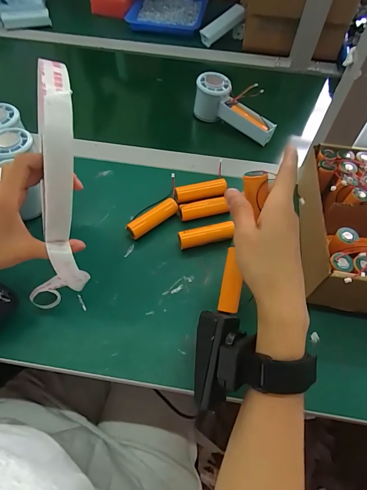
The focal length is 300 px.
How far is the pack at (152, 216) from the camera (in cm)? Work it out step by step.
Edge pixels: (129, 233), (176, 202)
Physical size ≈ 7.3 cm
Apparent size = sqrt((176 - 129)^2 + (233 - 202)^2) = 56 px
Depth = focal length * physical size / apparent size = 300 * 7.3 / 56 = 39.1 cm
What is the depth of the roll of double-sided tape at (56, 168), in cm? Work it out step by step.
Edge pixels: (64, 64), (56, 306)
Physical size ≈ 20.5 cm
Apparent size = sqrt((64 - 56)^2 + (306 - 64)^2) = 242 px
Depth = focal length * physical size / apparent size = 300 * 20.5 / 242 = 25.4 cm
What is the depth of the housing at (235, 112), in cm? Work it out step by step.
Edge pixels: (196, 92), (276, 126)
Physical size ≈ 14.9 cm
Apparent size = sqrt((276 - 196)^2 + (126 - 92)^2) = 87 px
Depth = focal length * physical size / apparent size = 300 * 14.9 / 87 = 51.4 cm
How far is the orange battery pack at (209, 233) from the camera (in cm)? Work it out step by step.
Edge pixels: (179, 241), (234, 228)
Physical size ≈ 7.1 cm
Apparent size = sqrt((234 - 179)^2 + (241 - 228)^2) = 57 px
Depth = focal length * physical size / apparent size = 300 * 7.1 / 57 = 37.4 cm
